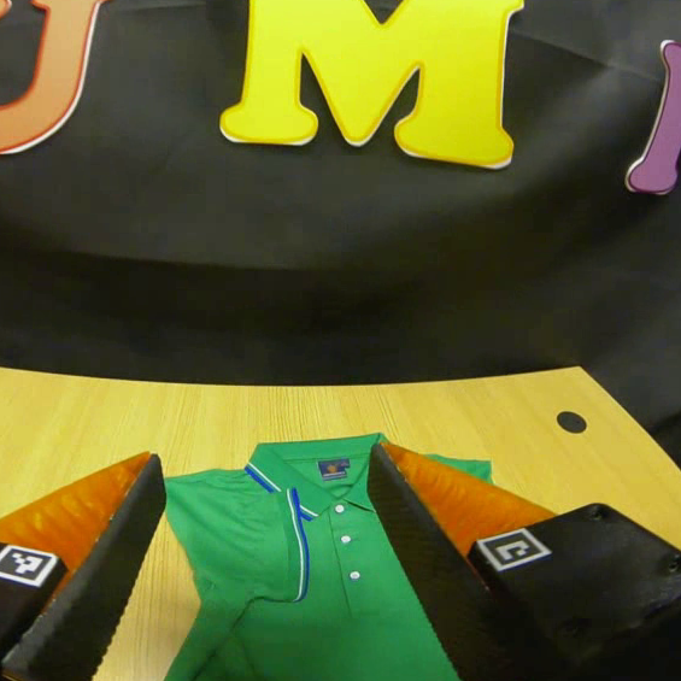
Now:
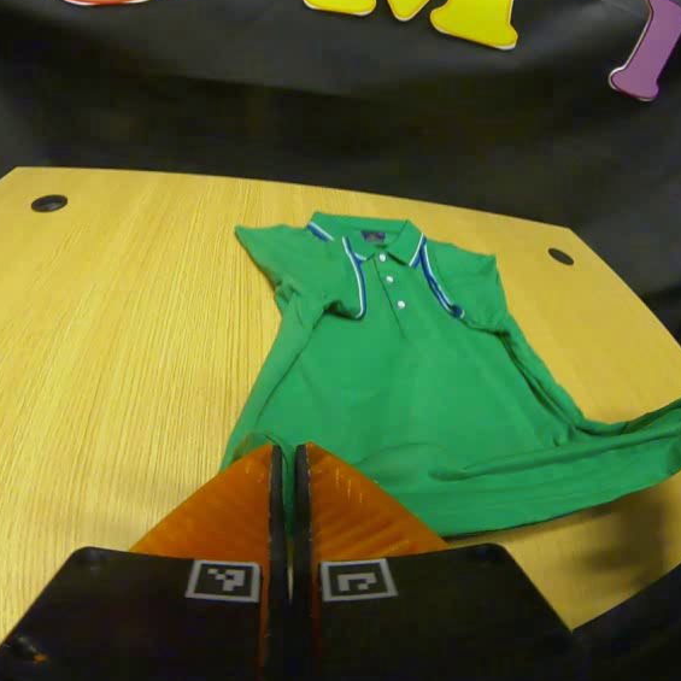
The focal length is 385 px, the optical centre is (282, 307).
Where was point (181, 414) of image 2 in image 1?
out of view
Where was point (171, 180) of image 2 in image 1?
[84, 388]
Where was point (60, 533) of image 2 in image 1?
out of view
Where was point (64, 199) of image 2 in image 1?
out of view
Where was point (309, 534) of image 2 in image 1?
on the gripper
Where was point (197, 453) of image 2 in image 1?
out of view
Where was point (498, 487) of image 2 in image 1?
out of view
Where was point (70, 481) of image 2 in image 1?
out of view
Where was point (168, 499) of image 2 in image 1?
out of view
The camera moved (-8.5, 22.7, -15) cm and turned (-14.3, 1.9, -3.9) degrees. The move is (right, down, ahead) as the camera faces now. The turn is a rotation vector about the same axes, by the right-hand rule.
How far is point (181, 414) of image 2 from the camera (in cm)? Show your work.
In image 1: out of view, so can't triangulate
Depth ≈ 26.6 cm
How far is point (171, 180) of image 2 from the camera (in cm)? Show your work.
In image 1: (84, 388)
Lens distortion: too large to triangulate
Depth ≈ 58.5 cm
